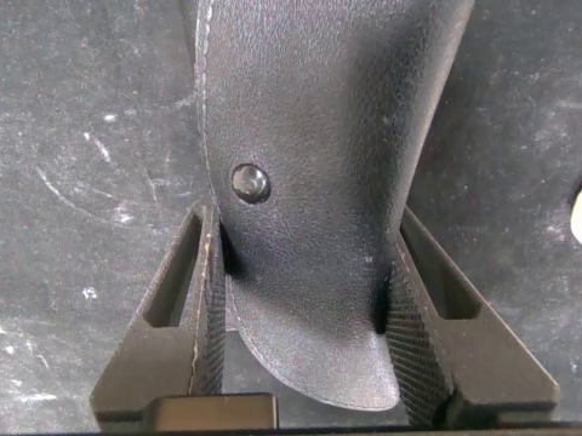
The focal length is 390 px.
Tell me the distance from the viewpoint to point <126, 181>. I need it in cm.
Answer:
Estimated at 12.3 cm.
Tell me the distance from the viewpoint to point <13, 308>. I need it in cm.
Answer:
Estimated at 14.6 cm.
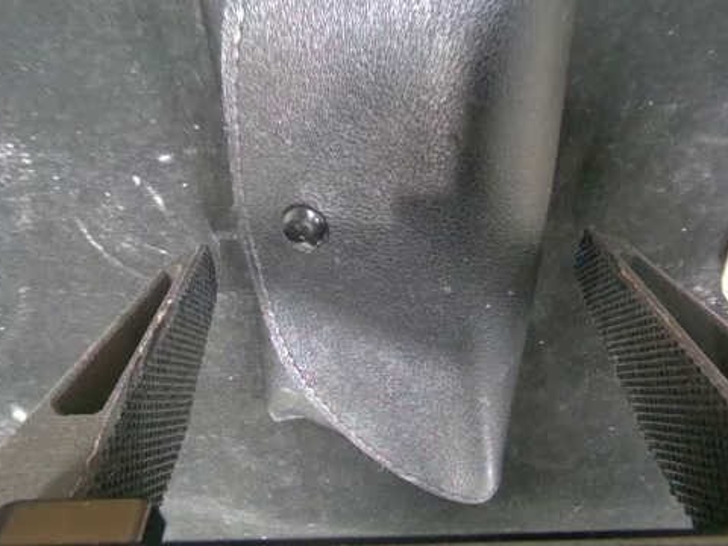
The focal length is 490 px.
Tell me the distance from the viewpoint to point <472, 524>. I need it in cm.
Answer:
Estimated at 19.7 cm.
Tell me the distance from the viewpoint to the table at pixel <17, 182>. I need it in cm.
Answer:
Estimated at 12.2 cm.
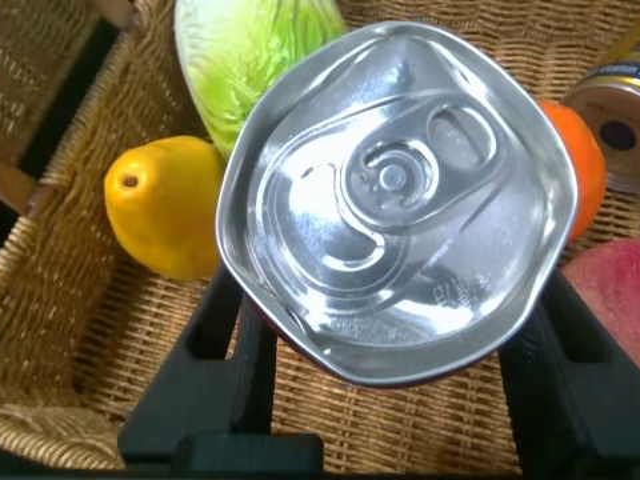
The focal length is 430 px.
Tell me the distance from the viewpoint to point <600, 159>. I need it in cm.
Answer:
Estimated at 16.4 cm.
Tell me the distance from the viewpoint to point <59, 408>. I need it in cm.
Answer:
Estimated at 21.0 cm.
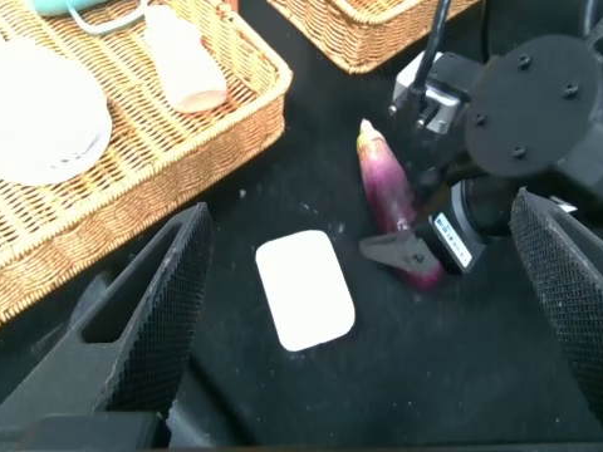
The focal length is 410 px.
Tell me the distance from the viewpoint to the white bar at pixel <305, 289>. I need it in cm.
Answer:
Estimated at 30.6 cm.
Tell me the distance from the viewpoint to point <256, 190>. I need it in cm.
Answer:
Estimated at 36.1 cm.
